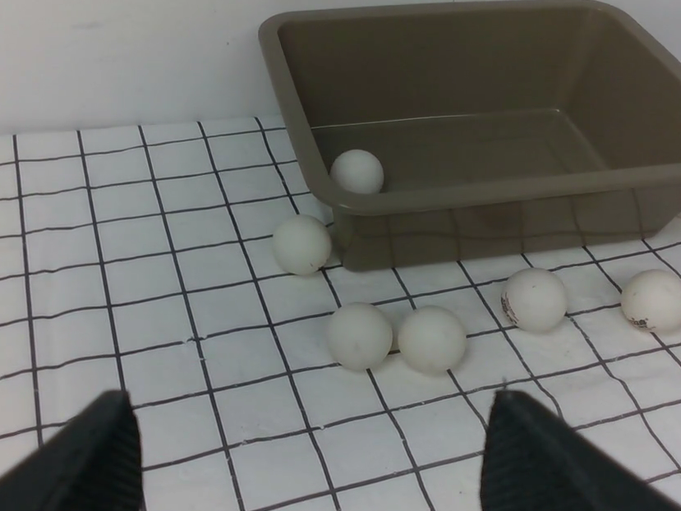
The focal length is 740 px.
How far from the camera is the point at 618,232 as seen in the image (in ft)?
1.78

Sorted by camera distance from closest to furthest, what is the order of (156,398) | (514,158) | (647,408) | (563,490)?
1. (563,490)
2. (156,398)
3. (647,408)
4. (514,158)

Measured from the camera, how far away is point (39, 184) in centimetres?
54.1

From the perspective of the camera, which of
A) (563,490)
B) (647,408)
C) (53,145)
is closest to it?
(563,490)

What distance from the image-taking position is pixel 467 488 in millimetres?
405

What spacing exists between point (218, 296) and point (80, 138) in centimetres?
20.3

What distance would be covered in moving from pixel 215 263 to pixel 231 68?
0.18 m

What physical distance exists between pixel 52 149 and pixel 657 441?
47.0 cm

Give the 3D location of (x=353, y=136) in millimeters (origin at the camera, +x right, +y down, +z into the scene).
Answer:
(11, -100, 624)

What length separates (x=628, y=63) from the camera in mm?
607

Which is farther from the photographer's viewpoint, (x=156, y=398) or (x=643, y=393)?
(x=643, y=393)

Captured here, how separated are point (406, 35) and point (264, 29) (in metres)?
0.12

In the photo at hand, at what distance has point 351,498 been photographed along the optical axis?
39.3 cm

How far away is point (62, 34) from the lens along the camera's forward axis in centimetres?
54.0

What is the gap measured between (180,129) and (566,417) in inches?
14.49

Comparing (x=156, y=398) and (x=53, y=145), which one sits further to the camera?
(x=53, y=145)

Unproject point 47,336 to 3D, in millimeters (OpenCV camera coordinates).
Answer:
(-179, 50, 445)

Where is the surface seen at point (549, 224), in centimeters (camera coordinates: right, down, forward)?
(13.9, -2.1, 50.6)

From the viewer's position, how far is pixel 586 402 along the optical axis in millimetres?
456

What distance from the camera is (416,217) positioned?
457mm

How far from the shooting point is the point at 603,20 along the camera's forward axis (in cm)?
62.6

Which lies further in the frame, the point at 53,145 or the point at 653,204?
the point at 53,145

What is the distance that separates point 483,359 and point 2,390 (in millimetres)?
288
